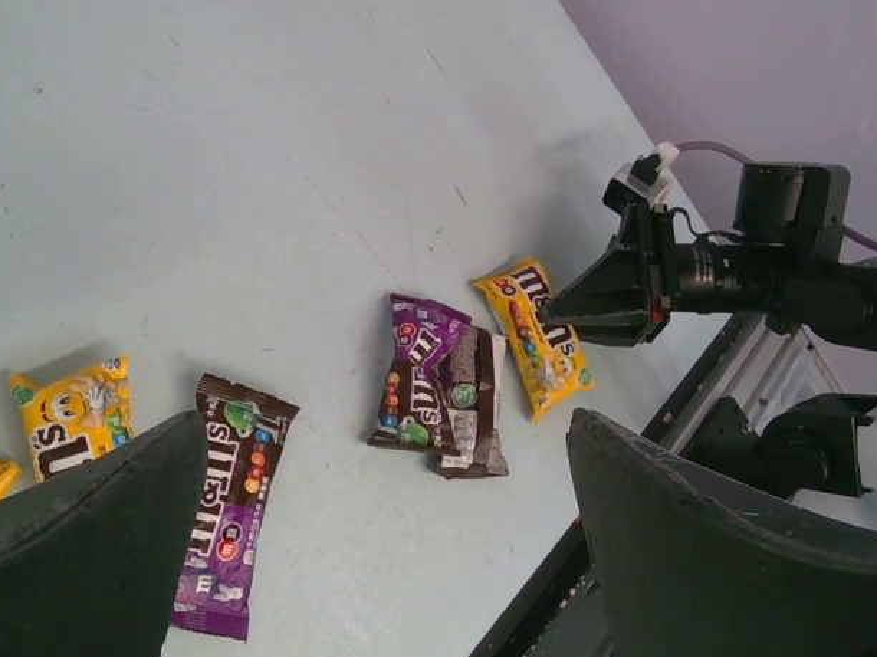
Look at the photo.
Prompt: Placing a thin print of this photo face up on a lightbox and looking down, which side would the purple candy bag seen at [248, 416] appear on: right or left?
Response: Left.

Prompt: Is a leftward sweep from the image centre the one that risks meeting the purple candy bag seen at [248, 416]?
Response: Yes.

